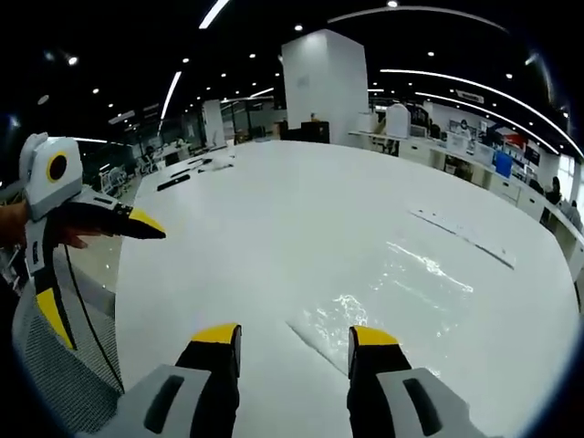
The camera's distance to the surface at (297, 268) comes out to 26.6 cm.
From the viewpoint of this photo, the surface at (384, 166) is 71.1 cm away.
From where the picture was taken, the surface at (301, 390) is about 13.1 cm away.
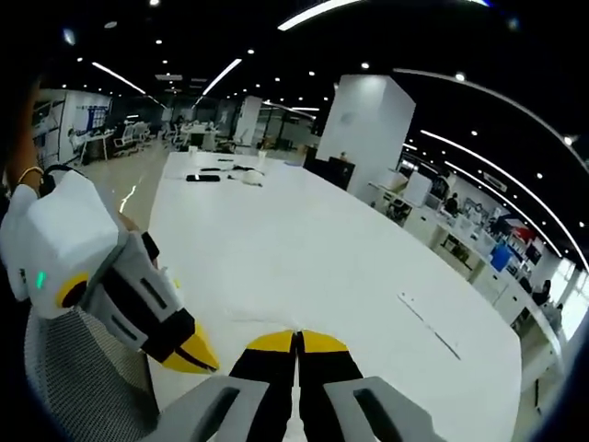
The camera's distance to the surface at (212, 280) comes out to 35.3 cm.
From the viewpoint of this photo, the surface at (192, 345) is 12.3 cm away.
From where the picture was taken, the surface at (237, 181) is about 89.8 cm away.
